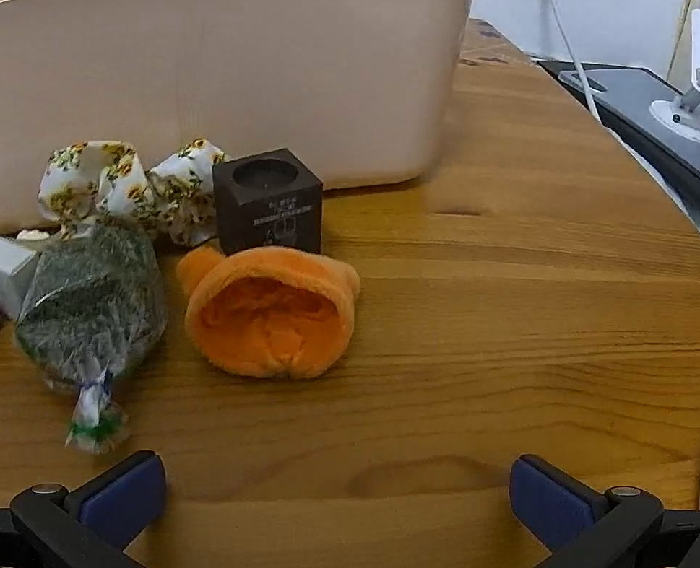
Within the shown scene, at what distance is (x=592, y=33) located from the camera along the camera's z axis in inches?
25.30

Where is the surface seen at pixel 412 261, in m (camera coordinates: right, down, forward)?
(0.027, -0.010, 0.229)

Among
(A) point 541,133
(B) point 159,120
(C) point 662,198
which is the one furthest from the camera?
(A) point 541,133

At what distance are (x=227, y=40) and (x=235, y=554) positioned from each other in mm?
175

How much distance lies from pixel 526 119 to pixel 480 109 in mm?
34

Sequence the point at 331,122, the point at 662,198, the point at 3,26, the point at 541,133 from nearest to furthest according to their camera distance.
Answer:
1. the point at 3,26
2. the point at 331,122
3. the point at 662,198
4. the point at 541,133

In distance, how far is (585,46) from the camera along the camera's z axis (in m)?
0.656

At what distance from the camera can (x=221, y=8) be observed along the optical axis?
6.95 inches

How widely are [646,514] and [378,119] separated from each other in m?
0.196

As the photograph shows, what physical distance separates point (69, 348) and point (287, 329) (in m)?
0.072

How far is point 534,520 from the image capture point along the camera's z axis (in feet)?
0.368

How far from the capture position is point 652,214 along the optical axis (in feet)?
0.928

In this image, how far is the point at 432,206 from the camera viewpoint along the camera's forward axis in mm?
263

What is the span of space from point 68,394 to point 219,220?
85 mm

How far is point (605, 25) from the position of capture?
635 mm

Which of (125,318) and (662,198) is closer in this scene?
(125,318)

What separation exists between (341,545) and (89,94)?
7.26 inches

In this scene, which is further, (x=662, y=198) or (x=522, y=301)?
(x=662, y=198)

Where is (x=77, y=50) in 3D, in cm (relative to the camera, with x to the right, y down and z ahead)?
(-10.1, -9.0, 17.1)

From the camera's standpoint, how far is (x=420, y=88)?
227 mm

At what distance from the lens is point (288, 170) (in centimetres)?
19.9

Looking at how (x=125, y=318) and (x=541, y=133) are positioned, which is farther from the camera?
(x=541, y=133)

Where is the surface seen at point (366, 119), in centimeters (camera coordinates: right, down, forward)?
(0.7, -7.3, 23.1)
